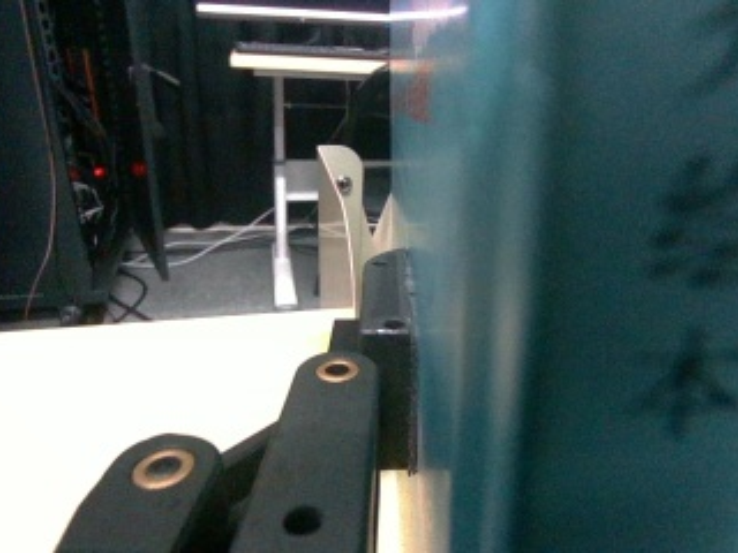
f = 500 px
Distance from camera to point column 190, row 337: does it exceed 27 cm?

yes

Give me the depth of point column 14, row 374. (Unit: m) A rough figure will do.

0.35 m

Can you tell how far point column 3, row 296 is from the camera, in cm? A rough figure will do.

127 cm

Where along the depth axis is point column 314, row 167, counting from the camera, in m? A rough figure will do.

1.78 m

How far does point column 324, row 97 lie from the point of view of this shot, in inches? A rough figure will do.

69 in

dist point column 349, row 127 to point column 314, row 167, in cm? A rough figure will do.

61 cm

